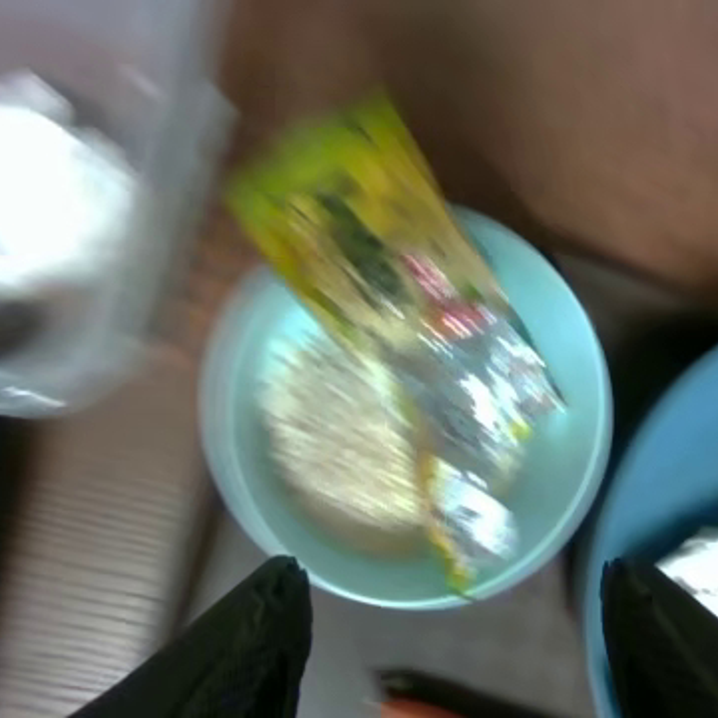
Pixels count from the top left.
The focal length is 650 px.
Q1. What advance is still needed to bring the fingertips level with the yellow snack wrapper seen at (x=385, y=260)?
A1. About 10.9 cm.

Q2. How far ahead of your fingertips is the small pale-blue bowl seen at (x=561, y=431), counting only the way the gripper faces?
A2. 11.6 cm forward.

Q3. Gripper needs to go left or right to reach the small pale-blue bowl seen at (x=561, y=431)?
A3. Right, judging by the image.

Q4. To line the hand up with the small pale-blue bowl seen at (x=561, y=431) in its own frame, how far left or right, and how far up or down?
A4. Go 3.8 cm right and 4.6 cm down.

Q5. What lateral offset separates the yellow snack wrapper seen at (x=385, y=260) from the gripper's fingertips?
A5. Roughly 1.8 cm left.

